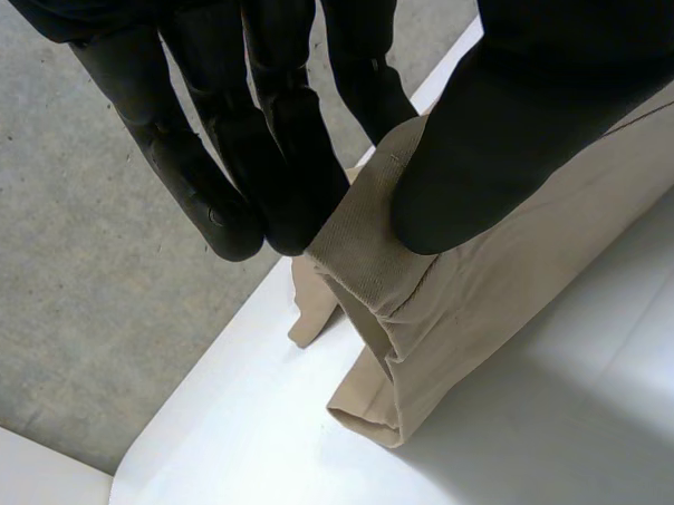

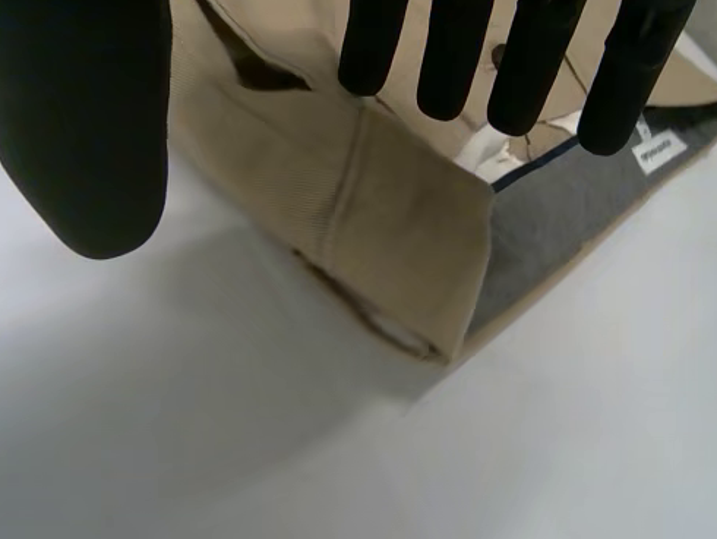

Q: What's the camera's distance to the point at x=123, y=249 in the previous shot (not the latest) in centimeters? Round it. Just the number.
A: 62
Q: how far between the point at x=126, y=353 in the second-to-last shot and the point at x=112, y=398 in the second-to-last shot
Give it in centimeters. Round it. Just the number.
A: 7
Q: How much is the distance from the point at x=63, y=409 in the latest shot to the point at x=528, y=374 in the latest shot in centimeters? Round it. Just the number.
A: 14
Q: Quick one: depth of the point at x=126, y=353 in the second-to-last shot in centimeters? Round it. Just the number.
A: 64
